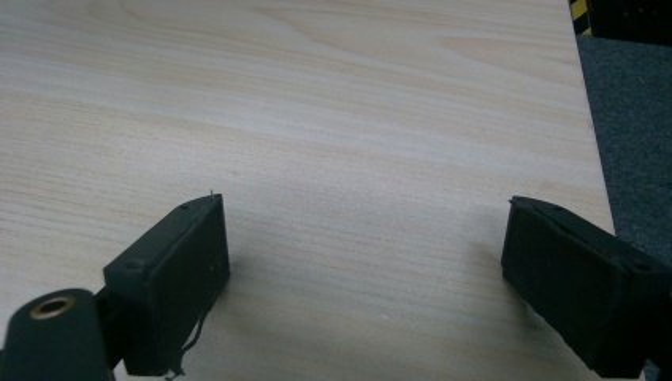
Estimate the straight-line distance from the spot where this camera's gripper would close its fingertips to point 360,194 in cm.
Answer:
0.6

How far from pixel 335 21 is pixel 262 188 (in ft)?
0.30

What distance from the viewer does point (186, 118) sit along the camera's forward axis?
13.0 cm

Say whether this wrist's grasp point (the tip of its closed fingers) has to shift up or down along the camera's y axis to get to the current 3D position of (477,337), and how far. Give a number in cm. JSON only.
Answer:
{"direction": "down", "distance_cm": 3.4}

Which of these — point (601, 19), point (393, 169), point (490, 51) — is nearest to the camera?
point (393, 169)

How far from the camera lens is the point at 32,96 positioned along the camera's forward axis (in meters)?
0.14

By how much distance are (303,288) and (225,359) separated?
0.03 meters

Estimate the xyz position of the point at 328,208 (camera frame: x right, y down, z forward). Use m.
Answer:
(-0.002, 0.006, 0.112)

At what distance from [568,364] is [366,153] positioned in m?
0.08

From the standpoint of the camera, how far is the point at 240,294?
9.9 centimetres

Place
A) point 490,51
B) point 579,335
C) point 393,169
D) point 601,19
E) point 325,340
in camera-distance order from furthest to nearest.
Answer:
point 601,19
point 490,51
point 393,169
point 325,340
point 579,335

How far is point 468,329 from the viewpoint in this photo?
0.310ft

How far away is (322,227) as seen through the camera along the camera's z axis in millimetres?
109

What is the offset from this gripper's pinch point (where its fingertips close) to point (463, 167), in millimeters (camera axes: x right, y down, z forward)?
(36, -14, 7)

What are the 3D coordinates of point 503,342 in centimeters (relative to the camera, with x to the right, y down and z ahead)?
(4.6, 4.1, 9.3)

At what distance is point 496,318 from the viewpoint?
9.6 centimetres

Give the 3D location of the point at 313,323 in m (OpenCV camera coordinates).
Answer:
(-0.006, 0.037, 0.095)

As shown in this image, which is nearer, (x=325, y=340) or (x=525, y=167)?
(x=325, y=340)

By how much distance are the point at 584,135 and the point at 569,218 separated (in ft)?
0.23

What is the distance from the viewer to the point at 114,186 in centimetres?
11.6

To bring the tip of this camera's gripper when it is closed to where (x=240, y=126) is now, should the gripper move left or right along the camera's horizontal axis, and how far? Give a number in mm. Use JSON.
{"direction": "left", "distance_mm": 44}

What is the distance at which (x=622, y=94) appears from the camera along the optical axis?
3.305 feet

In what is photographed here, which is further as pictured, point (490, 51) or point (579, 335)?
point (490, 51)

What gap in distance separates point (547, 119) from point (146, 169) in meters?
0.15

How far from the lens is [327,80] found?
0.14m

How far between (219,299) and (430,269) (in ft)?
0.20

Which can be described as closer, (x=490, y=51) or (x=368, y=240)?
(x=368, y=240)
